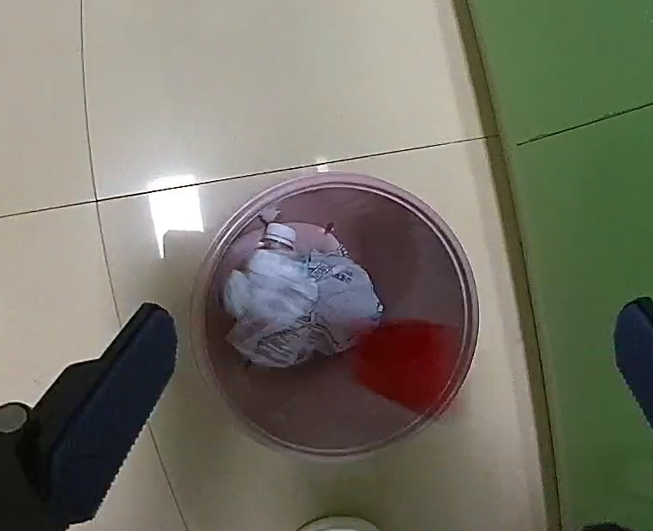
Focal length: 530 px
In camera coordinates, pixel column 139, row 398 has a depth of 0.10 m.
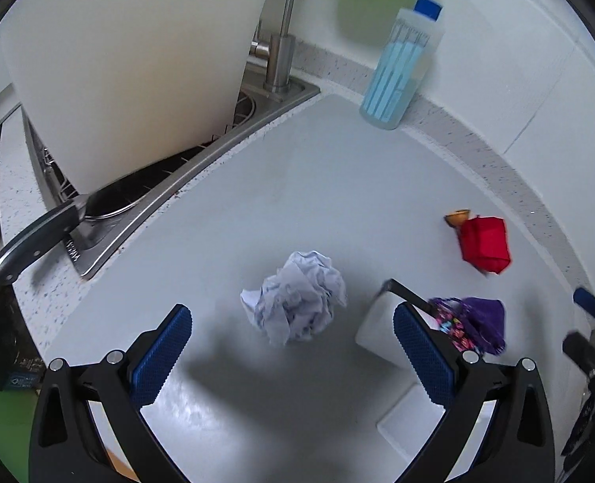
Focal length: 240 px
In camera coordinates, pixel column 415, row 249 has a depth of 0.22 m.
